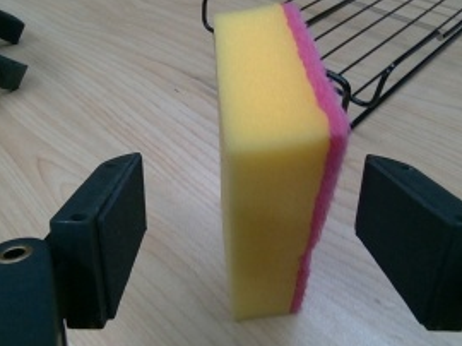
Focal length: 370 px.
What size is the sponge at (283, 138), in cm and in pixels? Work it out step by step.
Real span ≈ 12.3 cm
Edge pixels: (278, 6), (291, 312)
Span in pixels = √((291 − 278)² + (312 − 6)²) = 306 px
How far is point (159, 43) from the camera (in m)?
0.330
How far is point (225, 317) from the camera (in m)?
0.167
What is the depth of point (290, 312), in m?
0.164
